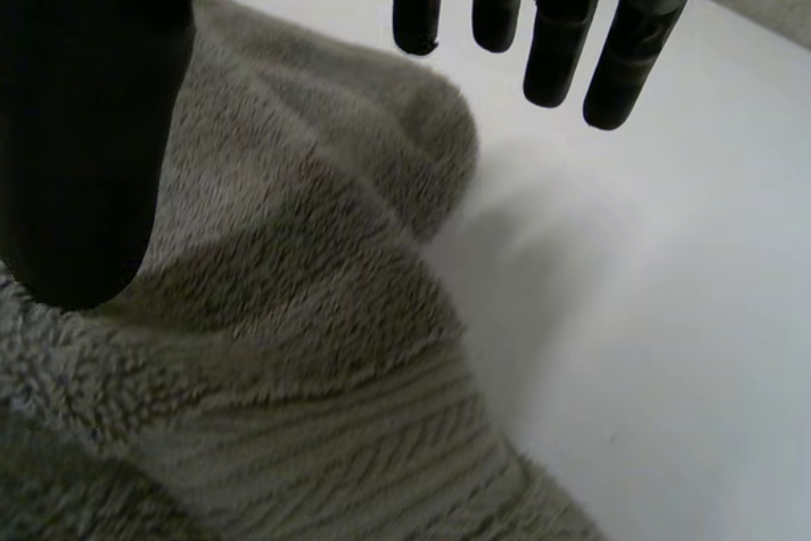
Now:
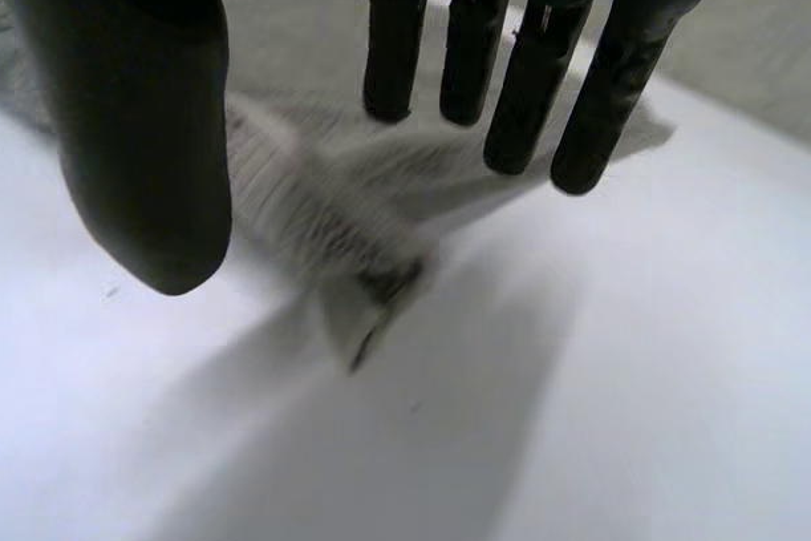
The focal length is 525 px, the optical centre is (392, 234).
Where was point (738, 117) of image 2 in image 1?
out of view
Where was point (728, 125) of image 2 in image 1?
out of view
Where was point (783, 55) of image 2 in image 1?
out of view
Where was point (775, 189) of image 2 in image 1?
out of view
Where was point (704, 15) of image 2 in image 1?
out of view
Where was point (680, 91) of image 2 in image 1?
out of view
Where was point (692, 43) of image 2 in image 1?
out of view
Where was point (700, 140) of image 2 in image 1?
out of view
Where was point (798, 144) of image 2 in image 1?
out of view
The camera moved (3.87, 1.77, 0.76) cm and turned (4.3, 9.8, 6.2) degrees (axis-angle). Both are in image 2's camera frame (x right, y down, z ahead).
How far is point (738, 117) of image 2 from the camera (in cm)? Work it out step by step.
Match in image 1: out of view, so can't triangulate
Estimated depth ≈ 53.5 cm
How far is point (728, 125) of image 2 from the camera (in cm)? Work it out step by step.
Match in image 1: out of view, so can't triangulate
Estimated depth ≈ 51.2 cm
